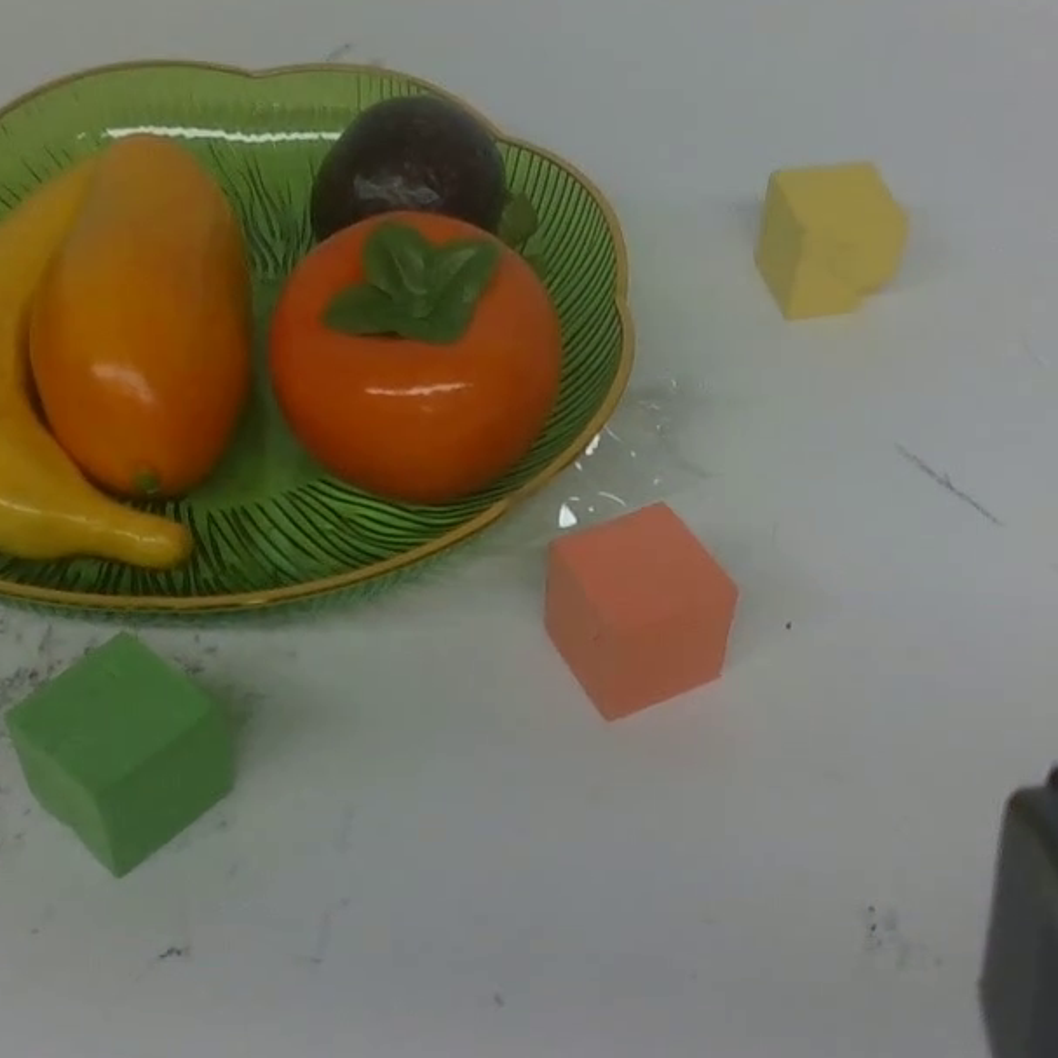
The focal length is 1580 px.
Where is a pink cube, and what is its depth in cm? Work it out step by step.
Position in the image: (644, 595)
Edges: (607, 521), (676, 694)
Size in pixels = sqrt((676 - 607)^2 + (694 - 521)^2) = 186 px
Physical size ≈ 4.9 cm
Distance from the camera = focal length * physical size / size in pixels = 1580 * 4.9 / 186 = 41.6 cm
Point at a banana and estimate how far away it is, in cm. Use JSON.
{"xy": [16, 490], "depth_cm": 42.4}
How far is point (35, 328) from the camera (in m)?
0.443
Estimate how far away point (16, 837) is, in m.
0.386
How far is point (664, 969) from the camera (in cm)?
36.3
